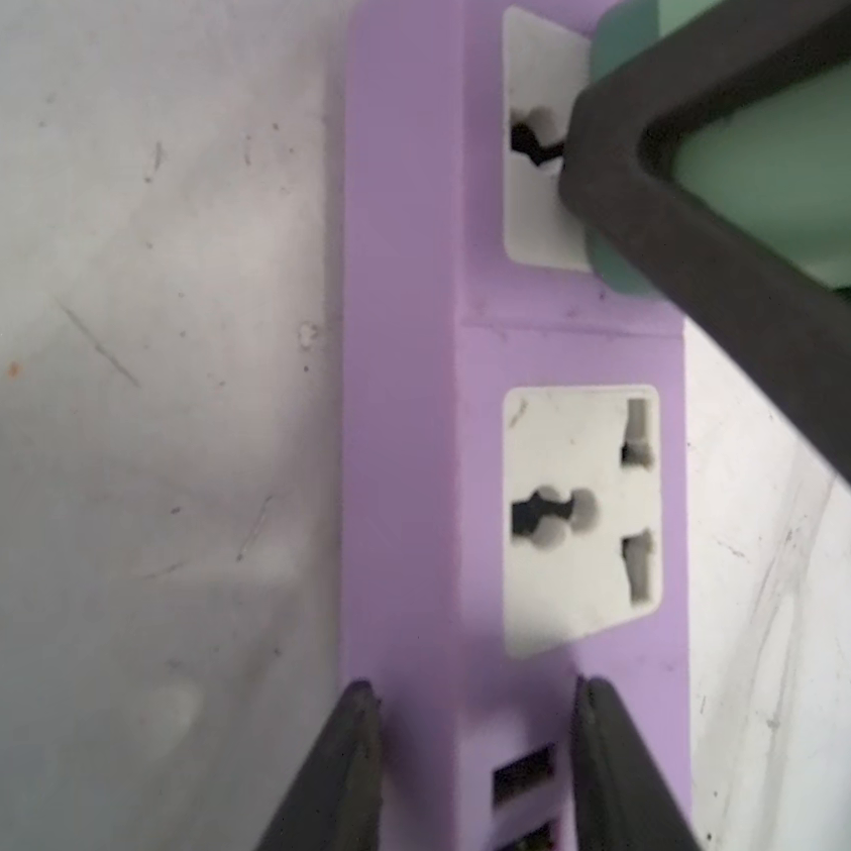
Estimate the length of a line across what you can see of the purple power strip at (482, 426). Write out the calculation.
Actual size ≈ 5.6 cm
Edge pixels: (343, 428), (683, 424)
Size in pixels = sqrt((683 - 343)^2 + (428 - 424)^2) = 340 px
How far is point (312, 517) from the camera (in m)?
0.11
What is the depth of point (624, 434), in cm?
11.0
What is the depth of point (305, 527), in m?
0.11
